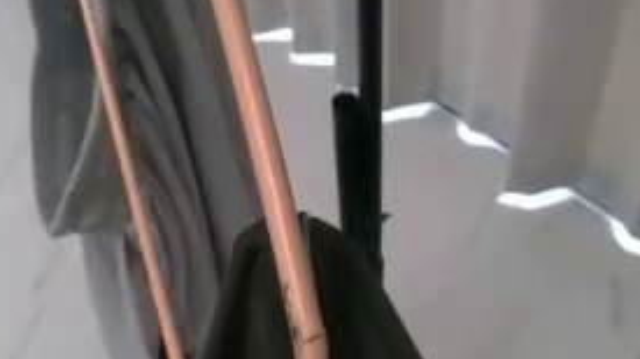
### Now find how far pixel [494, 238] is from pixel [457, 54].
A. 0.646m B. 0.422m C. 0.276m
B

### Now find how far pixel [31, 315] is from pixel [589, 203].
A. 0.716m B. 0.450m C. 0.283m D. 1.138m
D

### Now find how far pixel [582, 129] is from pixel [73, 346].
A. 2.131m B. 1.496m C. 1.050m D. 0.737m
C

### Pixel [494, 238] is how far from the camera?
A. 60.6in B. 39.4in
A

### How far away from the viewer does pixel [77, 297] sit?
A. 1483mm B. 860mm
A

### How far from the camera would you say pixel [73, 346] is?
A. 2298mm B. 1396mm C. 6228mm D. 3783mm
B

